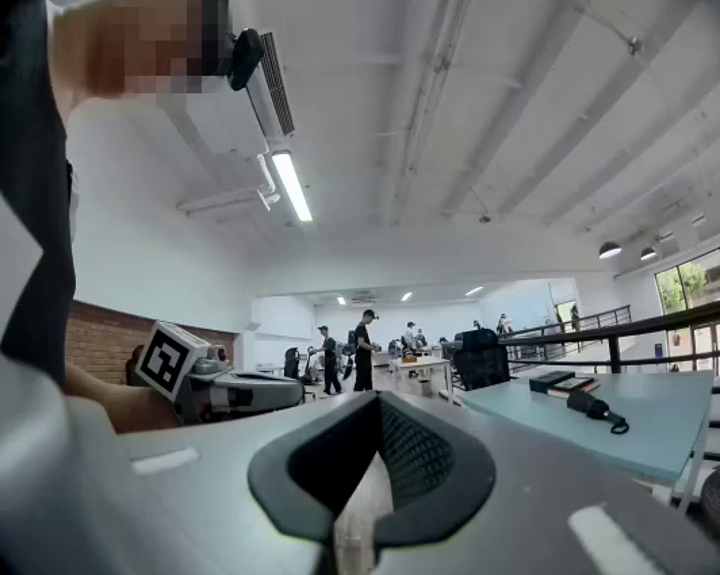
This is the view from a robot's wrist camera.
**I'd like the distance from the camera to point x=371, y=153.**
~8 feet.

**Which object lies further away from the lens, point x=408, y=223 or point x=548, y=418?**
Point x=408, y=223.

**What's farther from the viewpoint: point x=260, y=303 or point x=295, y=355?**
Point x=260, y=303.

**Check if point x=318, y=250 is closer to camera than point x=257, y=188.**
No.

